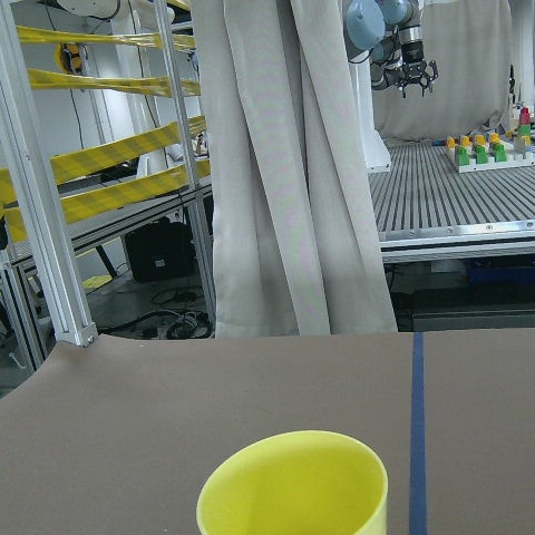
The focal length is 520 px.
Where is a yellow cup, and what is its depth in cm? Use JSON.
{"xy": [301, 482], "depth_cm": 25.1}
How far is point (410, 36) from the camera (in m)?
1.73
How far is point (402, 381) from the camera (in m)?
0.46
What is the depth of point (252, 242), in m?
1.11
